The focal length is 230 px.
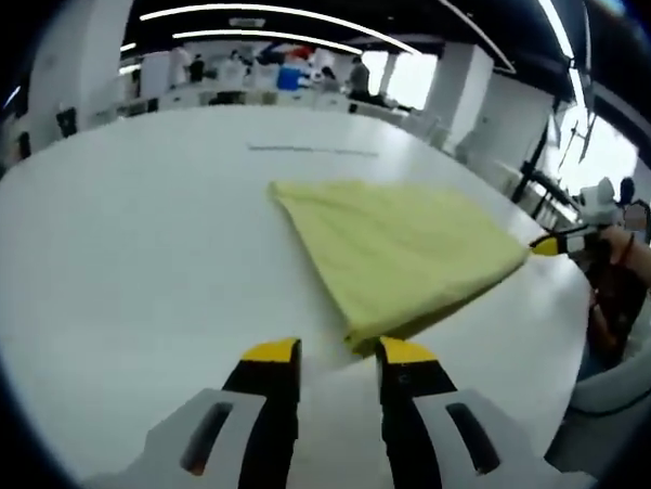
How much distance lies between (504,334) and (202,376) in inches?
10.01

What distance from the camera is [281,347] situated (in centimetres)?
9.9

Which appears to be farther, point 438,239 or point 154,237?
point 438,239

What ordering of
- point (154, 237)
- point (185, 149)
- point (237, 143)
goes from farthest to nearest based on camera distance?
point (237, 143), point (185, 149), point (154, 237)

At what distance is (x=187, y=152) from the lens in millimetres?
334

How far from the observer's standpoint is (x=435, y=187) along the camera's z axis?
1.374ft

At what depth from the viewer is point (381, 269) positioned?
0.198 m

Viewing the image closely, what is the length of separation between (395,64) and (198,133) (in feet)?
21.429

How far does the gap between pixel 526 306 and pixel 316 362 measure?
26.6 cm

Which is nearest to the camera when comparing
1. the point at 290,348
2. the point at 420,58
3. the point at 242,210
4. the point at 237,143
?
the point at 290,348

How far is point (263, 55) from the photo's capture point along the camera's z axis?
4.194 metres

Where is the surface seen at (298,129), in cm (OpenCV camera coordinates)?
(-7.3, -29.6, 54.3)

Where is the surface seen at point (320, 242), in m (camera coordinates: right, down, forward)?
(-0.005, -0.002, 0.209)

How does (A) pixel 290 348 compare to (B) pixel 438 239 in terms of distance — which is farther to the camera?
(B) pixel 438 239

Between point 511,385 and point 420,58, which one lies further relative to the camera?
point 420,58

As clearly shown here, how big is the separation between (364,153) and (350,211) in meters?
0.286

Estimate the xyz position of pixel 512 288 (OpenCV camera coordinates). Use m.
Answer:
(0.239, 0.058, 0.220)

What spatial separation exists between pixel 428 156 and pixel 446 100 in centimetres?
403.8

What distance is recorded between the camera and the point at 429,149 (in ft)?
2.509

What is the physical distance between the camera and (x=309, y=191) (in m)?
0.281

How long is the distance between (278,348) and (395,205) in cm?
25.3

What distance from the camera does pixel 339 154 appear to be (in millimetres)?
437

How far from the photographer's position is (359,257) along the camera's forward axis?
0.206 metres
